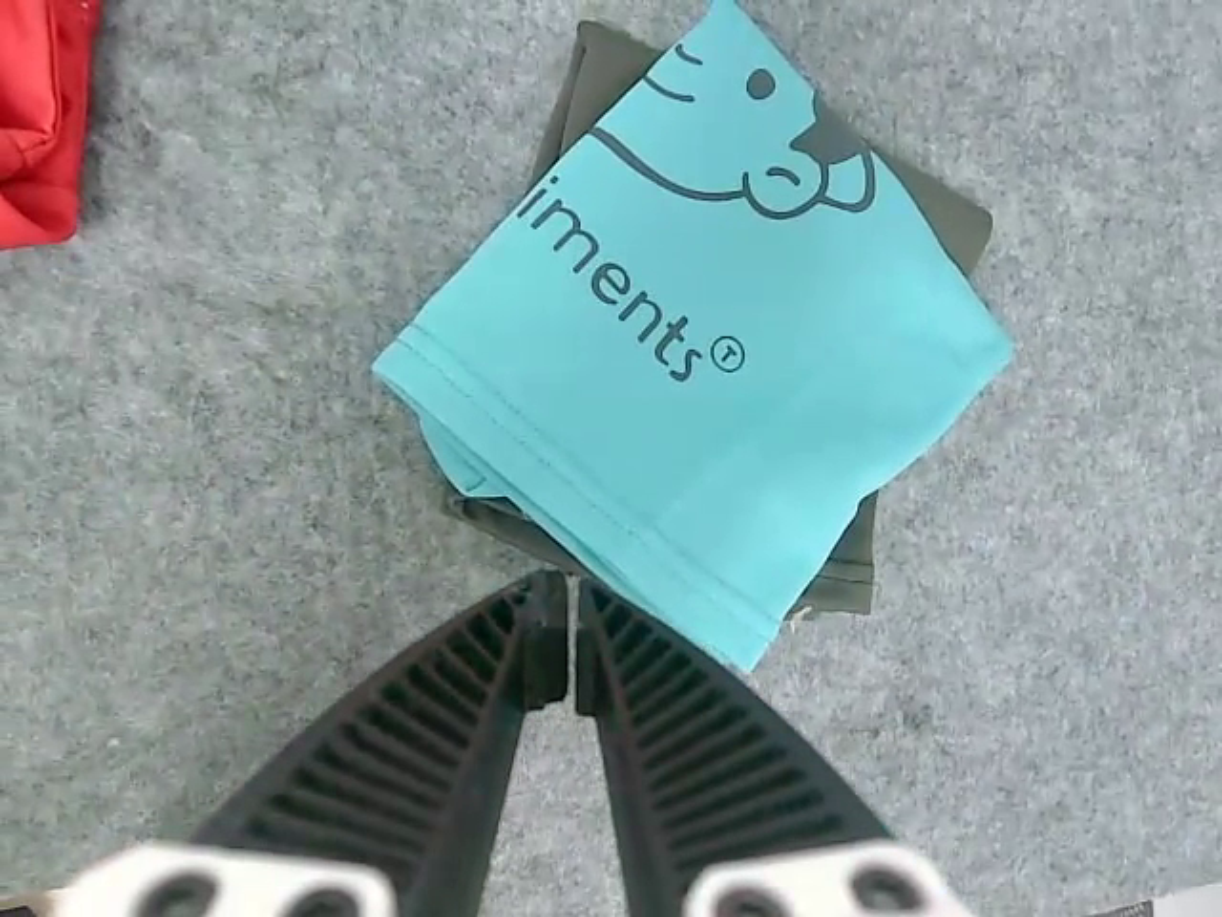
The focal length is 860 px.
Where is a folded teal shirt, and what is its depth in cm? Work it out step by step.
Position in the image: (707, 344)
Edge pixels: (533, 189), (867, 491)
Size in pixels = √((867 − 533)² + (491 − 189)²) = 450 px
Physical size ≈ 13.8 cm
Distance = focal length × physical size ÷ size in pixels = 860 × 13.8 ÷ 450 = 26.4 cm
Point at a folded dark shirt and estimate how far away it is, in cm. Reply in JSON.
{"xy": [848, 564], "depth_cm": 30.3}
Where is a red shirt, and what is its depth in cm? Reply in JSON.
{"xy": [31, 115], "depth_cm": 23.1}
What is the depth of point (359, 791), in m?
0.087
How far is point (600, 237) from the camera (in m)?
0.261
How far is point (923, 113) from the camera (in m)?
0.328
